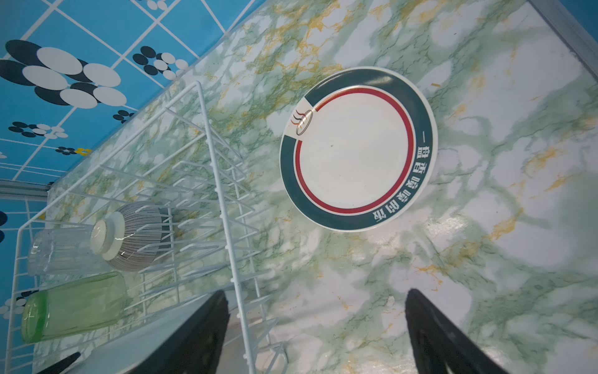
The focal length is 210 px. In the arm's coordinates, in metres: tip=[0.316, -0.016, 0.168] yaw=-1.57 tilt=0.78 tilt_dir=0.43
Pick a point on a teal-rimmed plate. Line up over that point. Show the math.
Teal-rimmed plate: pixel (356, 149)
Where the gripper would land: (367, 259)
Gap right in the picture ~ -0.002 m
Gap up in the picture ~ 0.118 m
Picture right, in the arm's axes = (cos(yaw), sin(yaw)) = (cos(-1.57), sin(-1.57)) = (0.001, -1.000)
Picture up, in the arm's axes = (-sin(yaw), cos(yaw)) = (1.000, 0.001)
Move = gap right * picture right + gap up * picture up = -0.002 * (0.001, -1.000) + 0.118 * (1.000, 0.001) = (0.118, 0.002) m
Goal = tip + move = (0.316, -0.016) + (0.118, 0.002) = (0.434, -0.014) m
Length of the move = sqrt(0.118**2 + 0.002**2) = 0.118 m
Already lined up (within 0.02 m)? 0.118 >= 0.02, so no
